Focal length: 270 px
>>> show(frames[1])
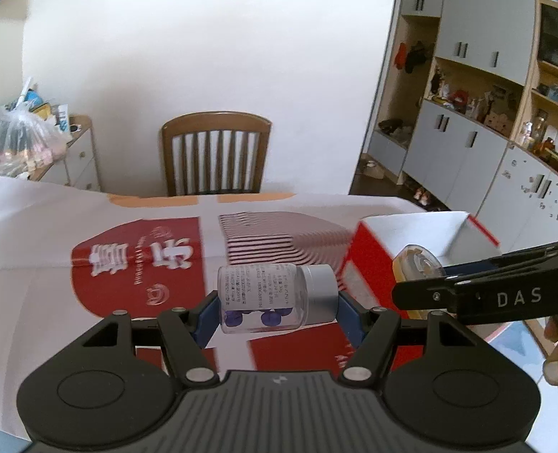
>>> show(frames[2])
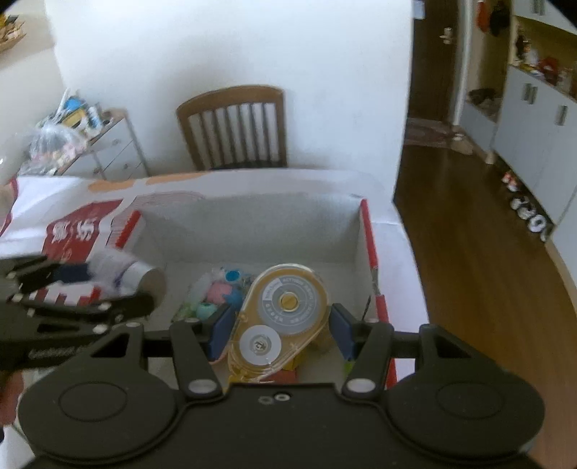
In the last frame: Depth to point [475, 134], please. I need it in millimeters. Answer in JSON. {"result_mm": 1886}
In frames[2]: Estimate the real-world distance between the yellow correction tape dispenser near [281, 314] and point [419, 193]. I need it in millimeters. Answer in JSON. {"result_mm": 1785}
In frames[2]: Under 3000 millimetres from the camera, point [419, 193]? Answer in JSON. {"result": true}
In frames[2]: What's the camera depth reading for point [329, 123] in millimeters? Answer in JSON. {"result_mm": 1054}
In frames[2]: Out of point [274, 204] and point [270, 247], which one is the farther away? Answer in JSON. {"result": "point [270, 247]"}
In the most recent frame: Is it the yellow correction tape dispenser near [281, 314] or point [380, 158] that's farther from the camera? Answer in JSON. {"result": "point [380, 158]"}
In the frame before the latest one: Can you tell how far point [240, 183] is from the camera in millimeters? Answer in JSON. {"result_mm": 1219}
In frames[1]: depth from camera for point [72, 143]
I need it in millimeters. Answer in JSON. {"result_mm": 671}
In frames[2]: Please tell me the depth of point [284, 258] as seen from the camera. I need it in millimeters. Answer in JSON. {"result_mm": 352}
